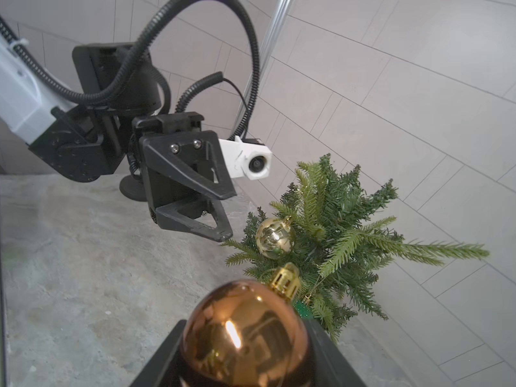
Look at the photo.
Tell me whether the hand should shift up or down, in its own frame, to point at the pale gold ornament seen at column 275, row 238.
down
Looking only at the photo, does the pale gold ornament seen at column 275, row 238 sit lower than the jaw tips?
no
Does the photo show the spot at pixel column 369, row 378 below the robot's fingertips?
yes
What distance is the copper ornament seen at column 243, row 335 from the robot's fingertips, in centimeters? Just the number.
2.8
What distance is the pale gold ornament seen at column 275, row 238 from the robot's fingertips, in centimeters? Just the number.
20.5
